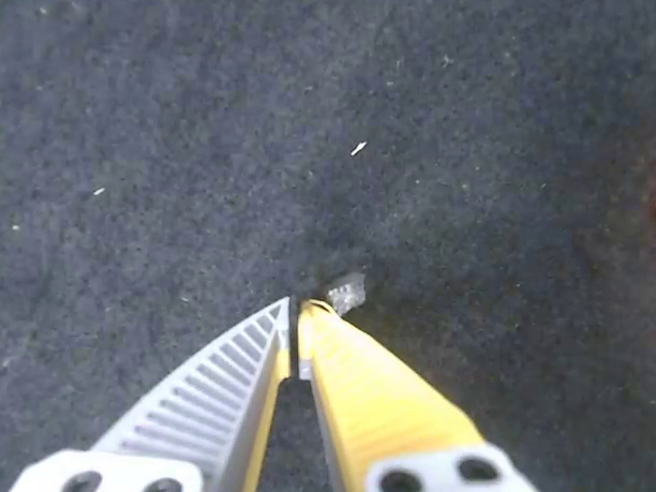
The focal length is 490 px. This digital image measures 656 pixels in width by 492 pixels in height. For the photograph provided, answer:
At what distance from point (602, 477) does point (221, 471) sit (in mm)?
120

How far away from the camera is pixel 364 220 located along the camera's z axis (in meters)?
0.127

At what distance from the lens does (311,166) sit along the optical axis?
0.407 ft

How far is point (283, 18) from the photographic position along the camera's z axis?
119 mm

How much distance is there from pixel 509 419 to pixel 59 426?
4.89 inches

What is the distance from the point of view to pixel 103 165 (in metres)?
0.124

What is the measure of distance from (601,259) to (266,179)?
9.1cm

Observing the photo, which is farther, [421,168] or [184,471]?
[421,168]

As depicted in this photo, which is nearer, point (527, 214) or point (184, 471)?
point (184, 471)

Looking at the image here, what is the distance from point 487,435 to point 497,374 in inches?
0.71

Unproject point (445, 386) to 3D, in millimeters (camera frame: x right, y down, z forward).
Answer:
(32, 38, 134)

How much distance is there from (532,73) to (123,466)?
12.2 cm

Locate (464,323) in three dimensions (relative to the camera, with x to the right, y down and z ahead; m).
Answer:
(0.037, 0.021, 0.132)

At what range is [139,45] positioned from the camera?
0.393ft

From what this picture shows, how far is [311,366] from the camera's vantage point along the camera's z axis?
0.359 ft

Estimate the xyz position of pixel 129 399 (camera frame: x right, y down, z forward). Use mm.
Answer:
(-54, 42, 133)

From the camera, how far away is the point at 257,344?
0.107 meters

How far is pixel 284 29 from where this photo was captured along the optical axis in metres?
0.120

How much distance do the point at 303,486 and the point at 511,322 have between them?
0.240 feet

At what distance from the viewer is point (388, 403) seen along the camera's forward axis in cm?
8.9
